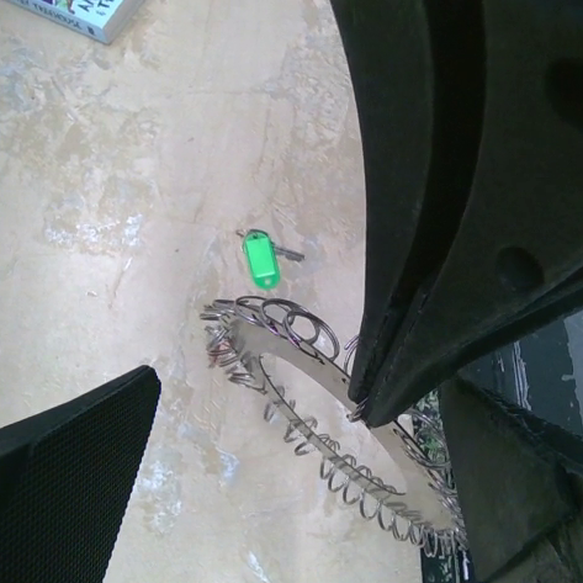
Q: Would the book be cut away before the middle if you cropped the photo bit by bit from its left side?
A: yes
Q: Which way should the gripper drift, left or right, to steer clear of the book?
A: right
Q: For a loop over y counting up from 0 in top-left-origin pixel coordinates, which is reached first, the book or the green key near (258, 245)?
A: the book
